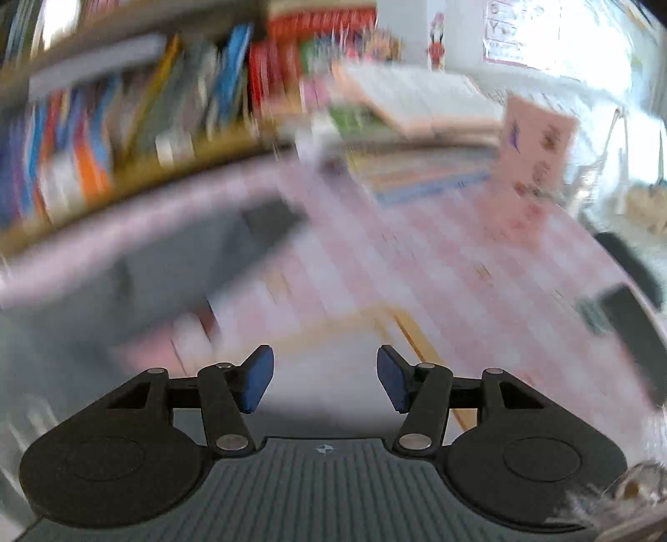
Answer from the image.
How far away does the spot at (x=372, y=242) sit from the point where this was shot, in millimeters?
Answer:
about 327 mm
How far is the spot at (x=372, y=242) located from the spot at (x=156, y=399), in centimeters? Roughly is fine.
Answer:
about 28 cm
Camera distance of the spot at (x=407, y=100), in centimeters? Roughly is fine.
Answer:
about 35 cm
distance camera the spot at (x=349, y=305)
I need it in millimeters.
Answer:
about 273 mm
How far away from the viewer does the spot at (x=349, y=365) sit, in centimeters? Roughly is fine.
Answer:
about 23 cm
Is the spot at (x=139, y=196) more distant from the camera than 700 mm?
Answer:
no
